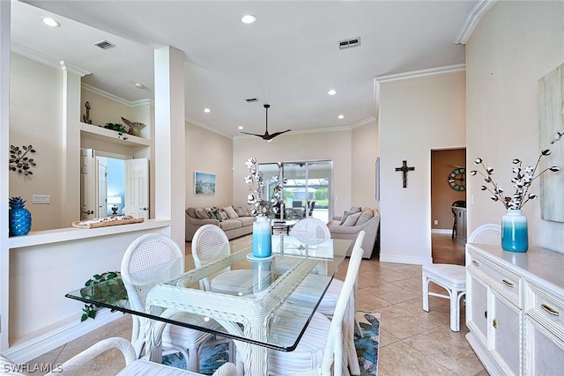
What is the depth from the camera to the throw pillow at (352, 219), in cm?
491.4
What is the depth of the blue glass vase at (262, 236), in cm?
197.0
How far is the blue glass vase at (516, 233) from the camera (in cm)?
170.6
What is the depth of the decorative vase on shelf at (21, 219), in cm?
190.8
